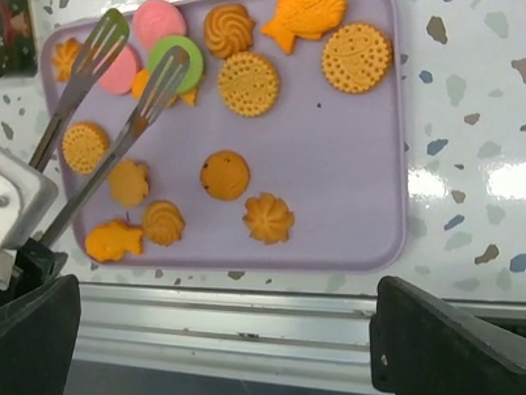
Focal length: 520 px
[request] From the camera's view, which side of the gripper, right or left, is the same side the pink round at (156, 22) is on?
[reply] Left.
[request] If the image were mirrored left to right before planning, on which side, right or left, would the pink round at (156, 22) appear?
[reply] Right.
